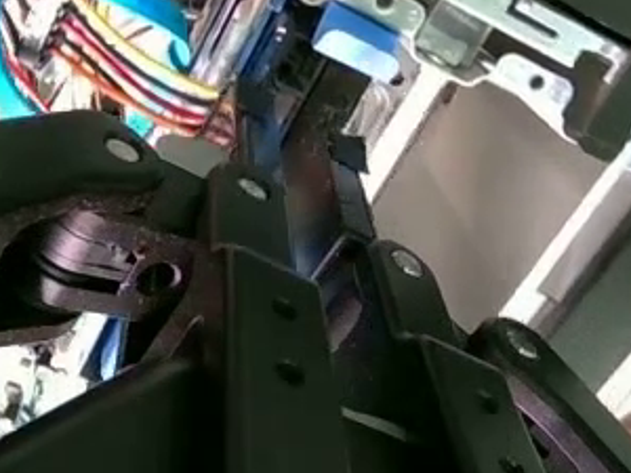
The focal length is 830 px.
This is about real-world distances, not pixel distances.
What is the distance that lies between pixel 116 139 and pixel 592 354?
0.409 feet

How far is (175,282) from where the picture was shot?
114mm

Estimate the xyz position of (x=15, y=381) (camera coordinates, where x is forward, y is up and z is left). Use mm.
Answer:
(373, -67, 138)

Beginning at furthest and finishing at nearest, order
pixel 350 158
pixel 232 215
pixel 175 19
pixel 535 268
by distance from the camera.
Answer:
pixel 175 19 → pixel 535 268 → pixel 350 158 → pixel 232 215

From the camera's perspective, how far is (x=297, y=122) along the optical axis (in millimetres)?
176

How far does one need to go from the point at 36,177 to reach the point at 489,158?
20.5 cm

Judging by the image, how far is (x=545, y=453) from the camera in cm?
11.6

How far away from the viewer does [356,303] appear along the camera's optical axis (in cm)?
12.4

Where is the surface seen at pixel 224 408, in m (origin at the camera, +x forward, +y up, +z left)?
(0.077, -0.016, 0.009)

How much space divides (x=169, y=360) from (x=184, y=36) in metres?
0.142

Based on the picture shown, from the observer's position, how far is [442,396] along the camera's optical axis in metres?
0.094

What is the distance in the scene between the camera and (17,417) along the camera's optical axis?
38.1 centimetres

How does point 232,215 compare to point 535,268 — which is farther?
point 535,268

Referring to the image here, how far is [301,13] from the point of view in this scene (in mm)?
173

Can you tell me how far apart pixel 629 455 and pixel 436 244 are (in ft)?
0.602

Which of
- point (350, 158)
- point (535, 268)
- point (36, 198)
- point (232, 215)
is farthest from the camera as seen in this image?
point (535, 268)

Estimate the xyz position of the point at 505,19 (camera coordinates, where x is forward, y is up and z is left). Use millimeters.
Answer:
(159, 41, -36)

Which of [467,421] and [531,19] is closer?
[467,421]

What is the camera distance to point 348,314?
0.125 metres

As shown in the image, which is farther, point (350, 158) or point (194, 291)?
point (350, 158)

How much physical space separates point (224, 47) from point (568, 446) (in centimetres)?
12.0

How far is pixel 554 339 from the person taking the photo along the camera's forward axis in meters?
0.188
